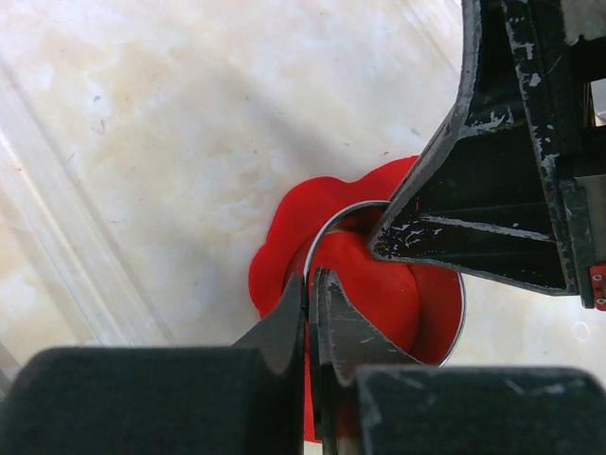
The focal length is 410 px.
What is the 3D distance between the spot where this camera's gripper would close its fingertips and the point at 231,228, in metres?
0.051

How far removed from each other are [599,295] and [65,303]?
0.576 feet

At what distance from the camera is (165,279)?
16.6 cm

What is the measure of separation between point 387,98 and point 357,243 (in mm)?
90

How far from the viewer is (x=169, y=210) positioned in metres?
0.174

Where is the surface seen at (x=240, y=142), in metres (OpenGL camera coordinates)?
(-0.029, 0.040, -0.193)

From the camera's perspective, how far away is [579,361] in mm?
215

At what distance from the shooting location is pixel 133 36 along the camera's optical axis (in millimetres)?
192

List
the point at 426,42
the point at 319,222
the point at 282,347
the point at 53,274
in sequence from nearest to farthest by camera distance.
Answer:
the point at 282,347 < the point at 53,274 < the point at 319,222 < the point at 426,42

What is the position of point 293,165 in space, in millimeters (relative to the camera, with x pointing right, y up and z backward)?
(-5, 30, -198)

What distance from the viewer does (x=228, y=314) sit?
6.67 inches

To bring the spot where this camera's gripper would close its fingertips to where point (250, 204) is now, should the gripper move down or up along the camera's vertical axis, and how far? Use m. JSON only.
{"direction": "up", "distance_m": 0.030}

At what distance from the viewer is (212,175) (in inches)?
7.26

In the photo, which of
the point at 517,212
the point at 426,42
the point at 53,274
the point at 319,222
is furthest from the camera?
the point at 426,42

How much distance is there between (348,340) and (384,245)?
3.50 inches

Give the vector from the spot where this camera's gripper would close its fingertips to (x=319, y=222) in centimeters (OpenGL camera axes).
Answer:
(0.3, 2.2, -3.9)

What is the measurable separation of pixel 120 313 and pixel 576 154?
0.515ft

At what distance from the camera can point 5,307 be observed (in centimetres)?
14.8

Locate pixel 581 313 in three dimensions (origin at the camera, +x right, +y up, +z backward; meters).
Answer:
(0.159, -0.049, -0.225)

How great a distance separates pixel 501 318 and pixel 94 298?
0.190m

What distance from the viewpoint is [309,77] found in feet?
0.707

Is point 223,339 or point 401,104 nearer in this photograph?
point 223,339

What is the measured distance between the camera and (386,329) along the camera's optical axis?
187 mm

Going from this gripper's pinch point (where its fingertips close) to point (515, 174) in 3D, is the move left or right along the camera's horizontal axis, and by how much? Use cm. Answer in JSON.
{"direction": "right", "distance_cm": 5.9}

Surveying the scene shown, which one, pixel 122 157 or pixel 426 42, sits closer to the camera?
pixel 122 157

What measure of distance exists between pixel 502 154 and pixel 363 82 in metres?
0.124
